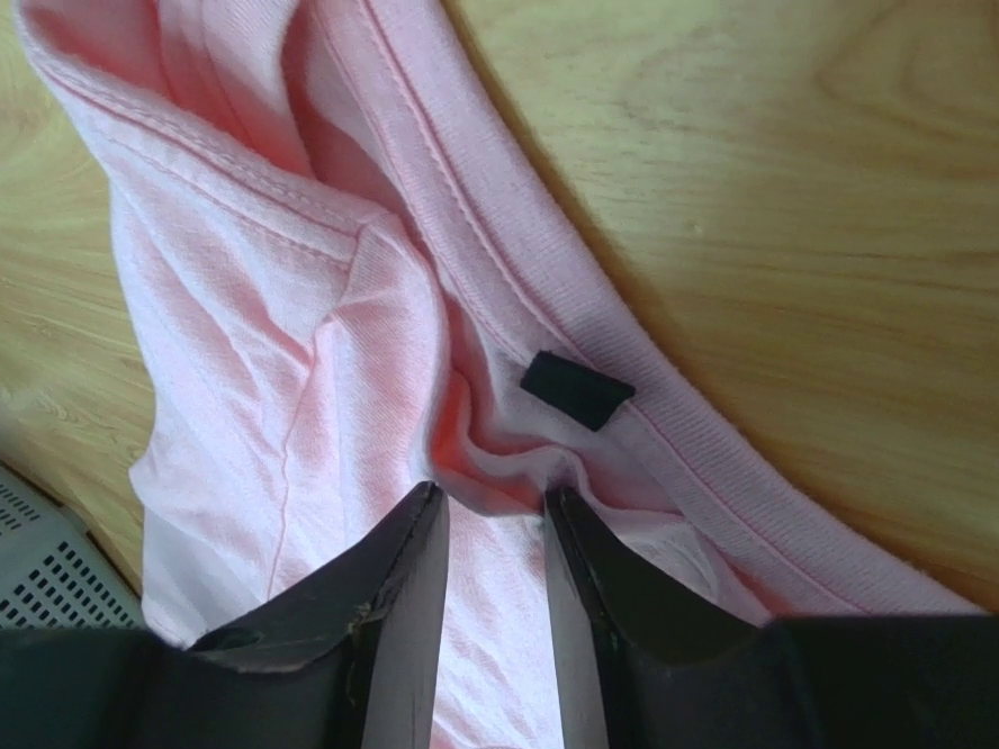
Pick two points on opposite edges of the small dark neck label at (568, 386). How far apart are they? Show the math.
Actual size: about 1.6 cm
Edges: (529, 367), (615, 410)
Size in the image = sqrt((615 - 529)^2 + (410 - 367)^2) = 96 px
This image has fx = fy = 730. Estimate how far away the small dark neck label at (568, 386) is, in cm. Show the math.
Distance from the camera = focal length * actual size / size in the image = 730 * 1.6 / 96 = 12.2 cm
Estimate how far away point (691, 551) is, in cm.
12.3
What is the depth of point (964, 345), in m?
0.09
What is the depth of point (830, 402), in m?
0.10
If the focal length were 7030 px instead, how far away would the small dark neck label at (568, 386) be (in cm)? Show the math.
Distance from the camera = focal length * actual size / size in the image = 7030 * 1.6 / 96 = 117.2 cm
